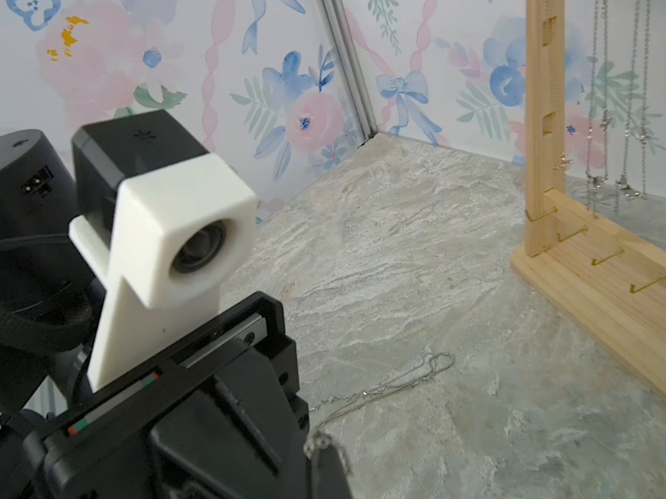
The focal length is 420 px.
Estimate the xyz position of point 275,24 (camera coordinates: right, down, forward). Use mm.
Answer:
(-115, -409, 788)

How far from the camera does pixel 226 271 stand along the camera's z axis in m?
0.130

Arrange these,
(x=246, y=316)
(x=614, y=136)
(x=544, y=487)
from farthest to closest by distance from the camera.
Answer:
(x=614, y=136) → (x=544, y=487) → (x=246, y=316)

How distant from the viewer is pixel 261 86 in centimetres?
81.4

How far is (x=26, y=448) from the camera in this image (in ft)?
0.448

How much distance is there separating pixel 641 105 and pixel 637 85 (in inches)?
0.96

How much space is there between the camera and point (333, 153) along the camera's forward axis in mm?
973

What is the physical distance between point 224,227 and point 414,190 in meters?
0.644

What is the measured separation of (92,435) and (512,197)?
626 millimetres

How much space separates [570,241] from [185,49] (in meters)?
0.657

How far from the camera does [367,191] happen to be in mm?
781

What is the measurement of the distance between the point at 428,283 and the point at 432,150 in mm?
320

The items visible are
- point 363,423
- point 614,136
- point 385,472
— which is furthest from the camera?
point 614,136

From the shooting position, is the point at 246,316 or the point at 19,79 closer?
the point at 246,316

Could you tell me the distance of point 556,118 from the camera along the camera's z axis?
436mm

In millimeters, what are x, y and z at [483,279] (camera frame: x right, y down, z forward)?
(190, 33, 550)

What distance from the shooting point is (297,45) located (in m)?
0.828

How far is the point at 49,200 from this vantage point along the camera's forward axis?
17.2 centimetres

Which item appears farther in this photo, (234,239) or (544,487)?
(544,487)

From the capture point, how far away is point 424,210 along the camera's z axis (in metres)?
0.686

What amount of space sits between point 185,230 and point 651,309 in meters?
0.496

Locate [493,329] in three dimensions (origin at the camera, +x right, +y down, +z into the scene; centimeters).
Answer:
(18.1, 8.3, 49.6)

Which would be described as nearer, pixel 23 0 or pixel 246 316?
pixel 246 316
